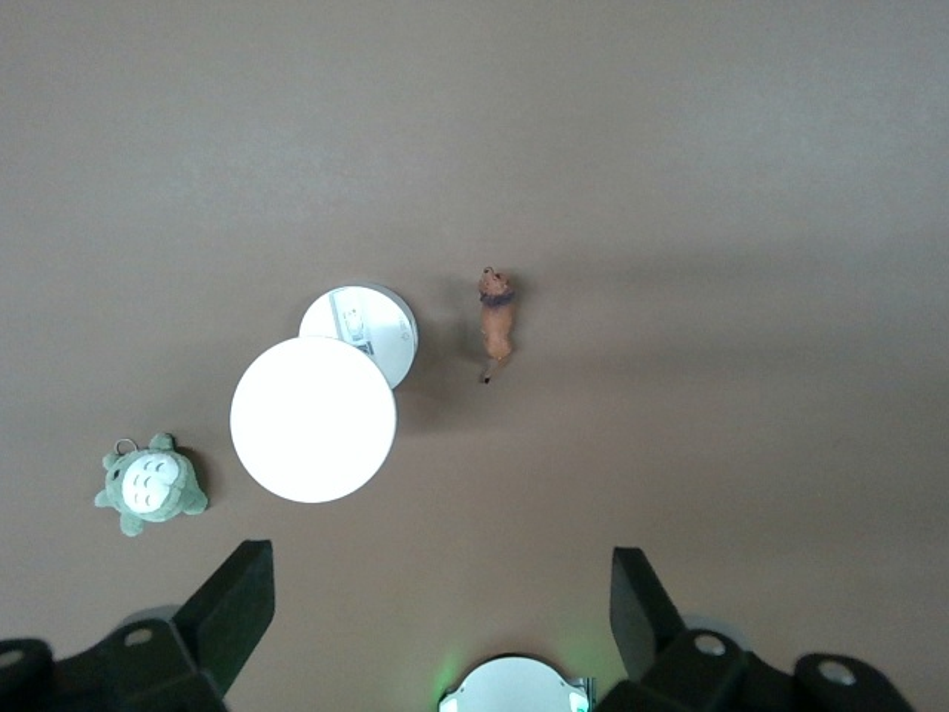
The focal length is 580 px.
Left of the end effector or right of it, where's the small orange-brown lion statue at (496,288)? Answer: Right, judging by the image.
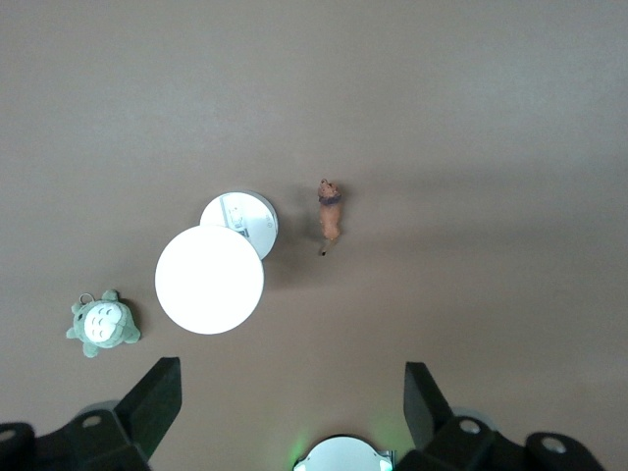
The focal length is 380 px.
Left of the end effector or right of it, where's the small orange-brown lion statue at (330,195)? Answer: Right, judging by the image.
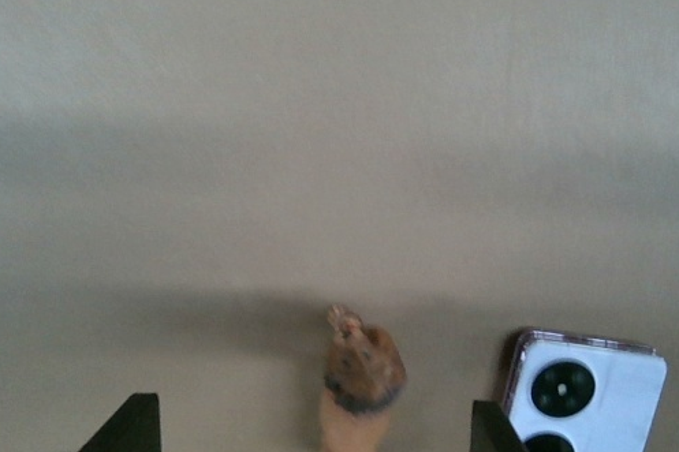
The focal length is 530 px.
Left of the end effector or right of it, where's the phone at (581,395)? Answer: Right, judging by the image.
